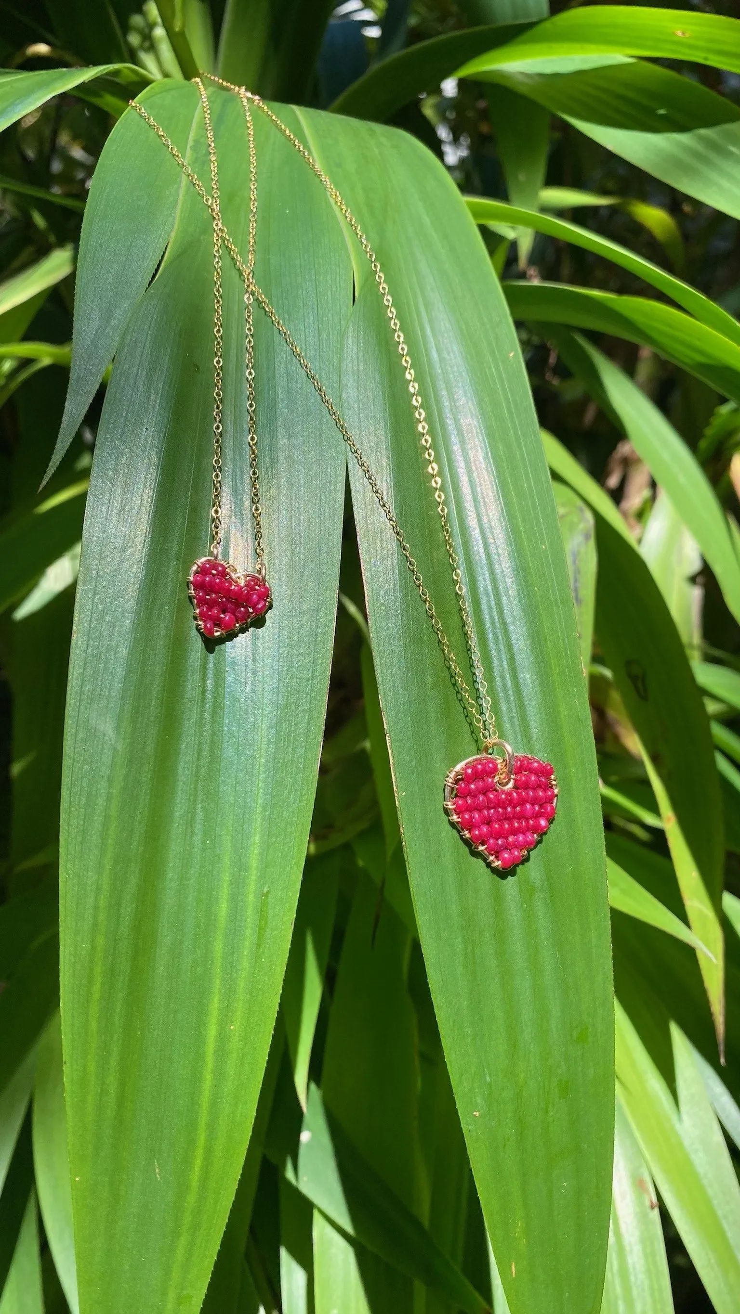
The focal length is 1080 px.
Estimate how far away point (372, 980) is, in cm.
27.5
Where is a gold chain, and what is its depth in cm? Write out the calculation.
Location: (250, 284)
Edge pixels: (197, 79), (497, 741)
Apparent span = sqrt((497 - 197)^2 + (741 - 79)^2) = 727 px
Real span ≈ 12.5 cm
Depth = focal length * real span / apparent span = 1080 * 12.5 / 727 = 18.6 cm
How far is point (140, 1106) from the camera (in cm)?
15.8
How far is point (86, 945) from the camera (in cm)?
15.8
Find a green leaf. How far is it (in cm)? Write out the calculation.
Location: (659, 717)
Edge pixels: (553, 439), (722, 1033)
Apparent span = sqrt((722 - 553)^2 + (1033 - 439)^2) = 618 px
Real span ≈ 16.5 cm
Depth = focal length * real span / apparent span = 1080 * 16.5 / 618 = 28.8 cm
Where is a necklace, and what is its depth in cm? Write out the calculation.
Location: (235, 599)
Edge pixels: (196, 80), (505, 869)
Apparent span = sqrt((505 - 196)^2 + (869 - 80)^2) = 847 px
Real span ≈ 13.8 cm
Depth = focal length * real span / apparent span = 1080 * 13.8 / 847 = 17.6 cm
